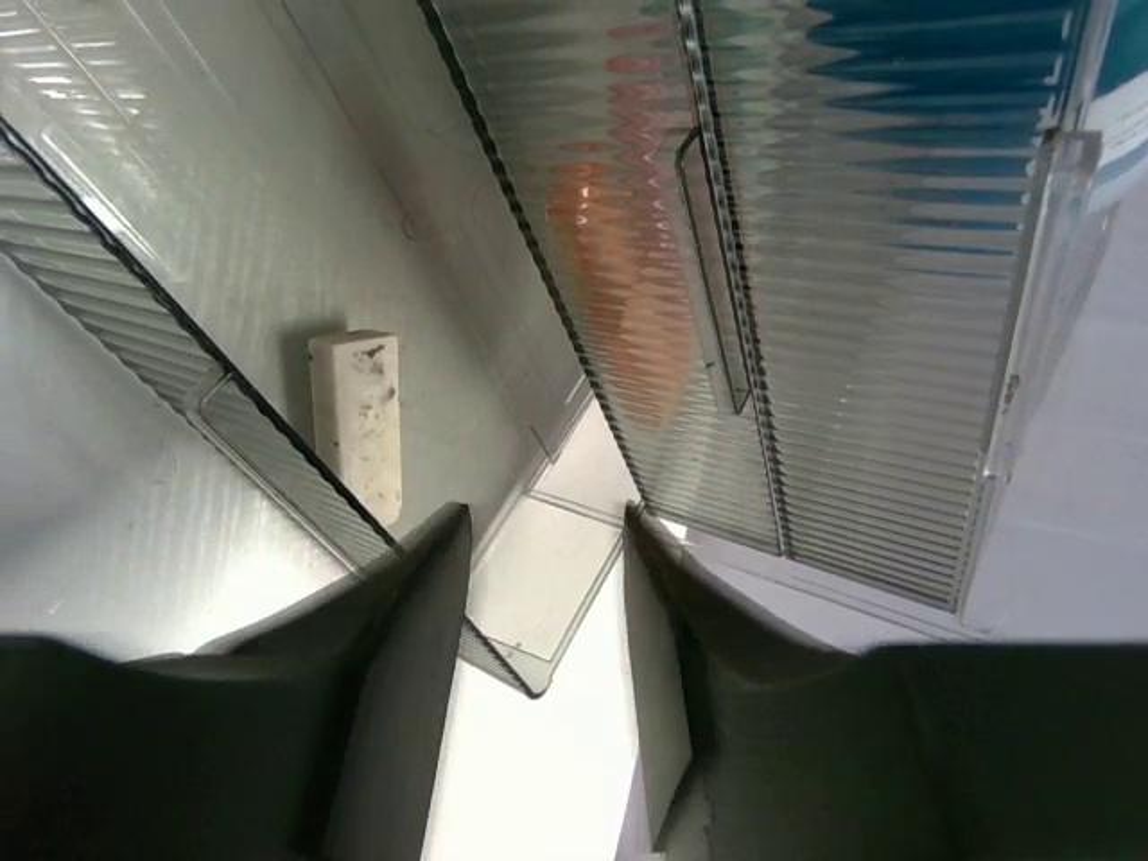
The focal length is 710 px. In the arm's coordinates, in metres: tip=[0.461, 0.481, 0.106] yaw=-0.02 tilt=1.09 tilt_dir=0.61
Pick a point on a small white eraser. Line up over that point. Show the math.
Small white eraser: at (356, 427)
Where the gripper would land: (331, 455)
Offset right in the picture ≈ 0.007 m
Offset up in the picture ≈ 0.006 m
Picture right, in the arm's axes = (cos(yaw), sin(yaw)) = (cos(-0.02), sin(-0.02)) = (1.000, -0.020)
Picture up, in the arm's axes = (-sin(yaw), cos(yaw)) = (0.020, 1.000)
Move = offset right × picture right + offset up × picture up = 0.007 × (1.000, -0.020) + 0.006 × (0.020, 1.000) = (0.007, 0.006) m
New position = tip + move = (0.461, 0.481) + (0.007, 0.006) = (0.468, 0.487) m
Distance to move = √(0.007² + 0.006²) = 0.009 m
Lined up before moving (within 0.02 m)? 0.009 < 0.02, so yes
